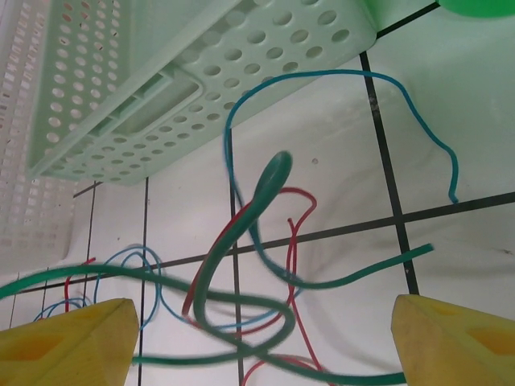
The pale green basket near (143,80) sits 11.9 centimetres from the gripper's fingertips.
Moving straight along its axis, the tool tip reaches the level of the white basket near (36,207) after 21.2 centimetres.
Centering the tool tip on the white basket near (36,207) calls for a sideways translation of 22.6 centimetres to the left.
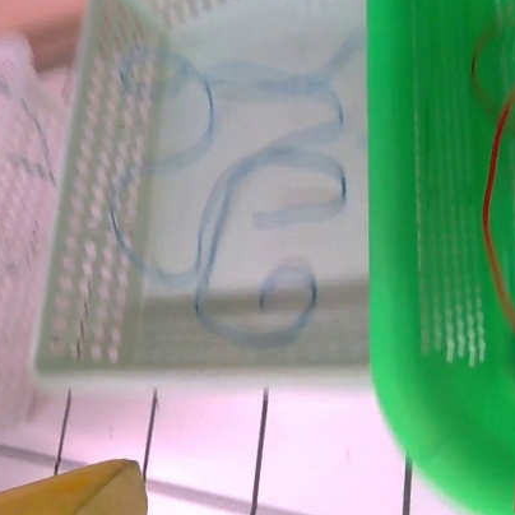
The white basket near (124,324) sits 32.9 centimetres from the gripper's fingertips.
